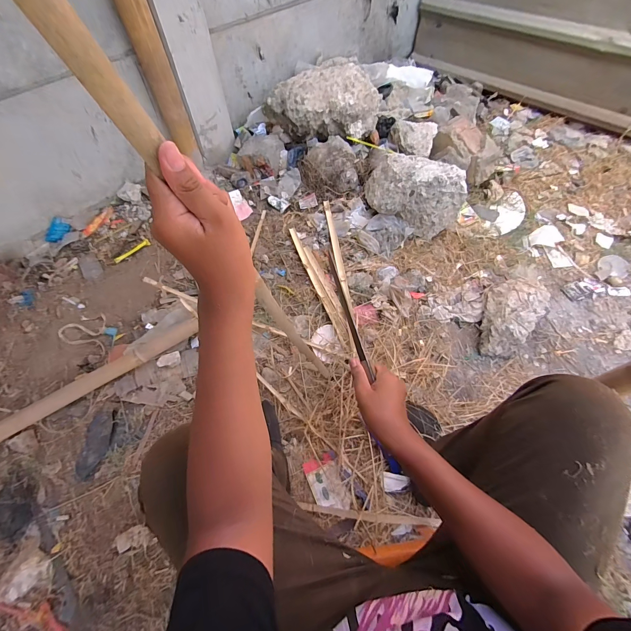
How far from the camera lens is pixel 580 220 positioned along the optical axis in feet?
3.929

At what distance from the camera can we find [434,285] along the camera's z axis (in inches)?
42.36

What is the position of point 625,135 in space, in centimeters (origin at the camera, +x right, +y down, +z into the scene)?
(130.5, -75.8, 127.9)

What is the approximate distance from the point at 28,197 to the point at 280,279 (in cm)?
91.9

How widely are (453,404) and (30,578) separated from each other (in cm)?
107.4

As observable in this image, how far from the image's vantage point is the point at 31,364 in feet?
2.989

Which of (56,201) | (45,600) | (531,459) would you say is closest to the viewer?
(531,459)

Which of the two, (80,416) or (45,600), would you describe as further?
(80,416)

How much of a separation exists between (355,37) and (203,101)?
867 mm

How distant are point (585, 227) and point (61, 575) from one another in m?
1.909

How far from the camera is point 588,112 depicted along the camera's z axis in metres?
1.368

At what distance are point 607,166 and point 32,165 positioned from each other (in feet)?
7.188

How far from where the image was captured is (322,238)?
1.169m

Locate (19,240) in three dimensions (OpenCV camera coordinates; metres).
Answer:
(-1.072, -0.273, 1.104)

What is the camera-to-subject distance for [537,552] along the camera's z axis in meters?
0.318

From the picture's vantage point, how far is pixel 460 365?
3.041ft

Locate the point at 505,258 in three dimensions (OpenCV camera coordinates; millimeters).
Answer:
(709, -213, 1136)

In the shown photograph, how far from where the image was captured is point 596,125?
1.368 metres

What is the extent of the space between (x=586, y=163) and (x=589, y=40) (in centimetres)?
45.2

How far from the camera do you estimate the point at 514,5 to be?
135.3 centimetres

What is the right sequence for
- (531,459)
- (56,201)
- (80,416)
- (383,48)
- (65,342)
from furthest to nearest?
(383,48) → (56,201) → (65,342) → (80,416) → (531,459)

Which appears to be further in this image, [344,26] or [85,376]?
[344,26]

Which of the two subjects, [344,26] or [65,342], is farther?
[344,26]
